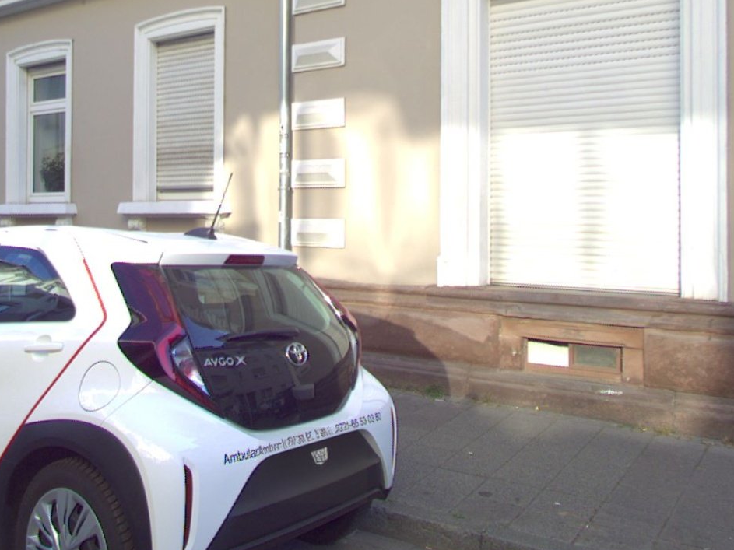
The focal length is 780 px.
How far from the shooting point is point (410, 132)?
6.65m

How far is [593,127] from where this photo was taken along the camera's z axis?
20.5 feet

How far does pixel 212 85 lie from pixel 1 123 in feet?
11.6

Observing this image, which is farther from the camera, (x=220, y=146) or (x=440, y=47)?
(x=220, y=146)

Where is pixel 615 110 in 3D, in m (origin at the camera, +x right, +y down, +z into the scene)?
(1.81, -1.21, 6.16)

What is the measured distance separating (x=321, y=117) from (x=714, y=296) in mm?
3279

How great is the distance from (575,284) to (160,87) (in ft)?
15.8

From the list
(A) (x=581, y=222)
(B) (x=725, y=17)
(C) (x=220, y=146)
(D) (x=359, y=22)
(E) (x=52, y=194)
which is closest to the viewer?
(B) (x=725, y=17)

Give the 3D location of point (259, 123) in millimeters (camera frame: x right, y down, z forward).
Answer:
(-1062, -1461, 7601)

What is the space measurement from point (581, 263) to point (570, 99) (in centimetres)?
122

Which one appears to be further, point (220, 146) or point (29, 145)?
point (29, 145)

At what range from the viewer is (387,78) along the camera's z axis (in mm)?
6712

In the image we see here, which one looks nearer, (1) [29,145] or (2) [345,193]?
(2) [345,193]

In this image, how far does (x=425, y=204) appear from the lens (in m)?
6.63

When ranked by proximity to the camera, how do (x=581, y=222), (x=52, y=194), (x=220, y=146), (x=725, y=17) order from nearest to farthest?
(x=725, y=17)
(x=581, y=222)
(x=220, y=146)
(x=52, y=194)

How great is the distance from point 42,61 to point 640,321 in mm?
7398

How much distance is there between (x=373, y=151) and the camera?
6.82 m

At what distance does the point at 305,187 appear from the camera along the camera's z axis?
7.15 metres

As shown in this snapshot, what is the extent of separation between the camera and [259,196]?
765 cm

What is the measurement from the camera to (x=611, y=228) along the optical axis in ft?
20.5

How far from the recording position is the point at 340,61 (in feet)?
22.6

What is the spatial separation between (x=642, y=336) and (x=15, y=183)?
753 cm

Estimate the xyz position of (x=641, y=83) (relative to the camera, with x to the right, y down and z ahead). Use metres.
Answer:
(1.97, -1.38, 6.09)
